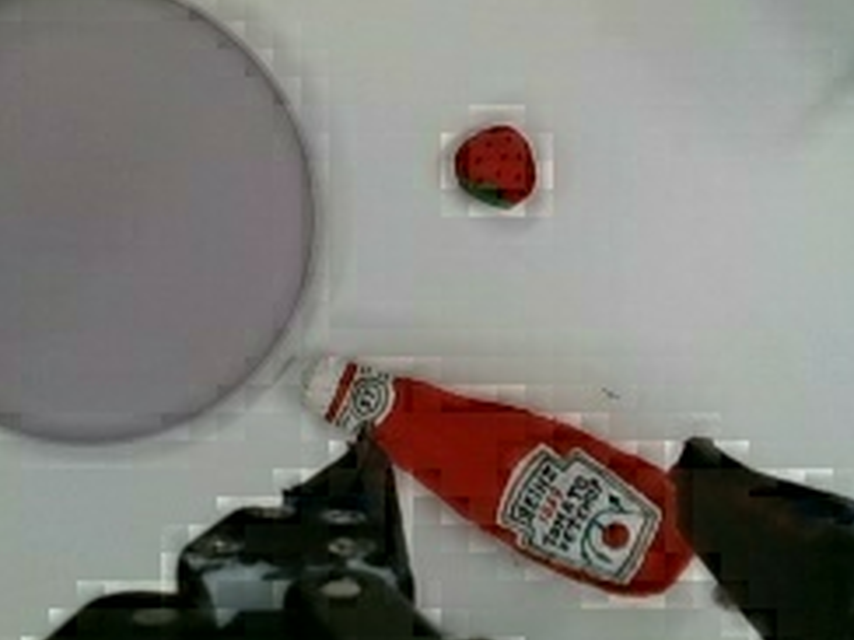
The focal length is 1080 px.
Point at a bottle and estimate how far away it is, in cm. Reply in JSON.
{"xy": [509, 477], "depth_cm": 55.4}
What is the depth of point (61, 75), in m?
0.556
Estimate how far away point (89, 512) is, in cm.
57.8
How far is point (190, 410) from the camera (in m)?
0.575
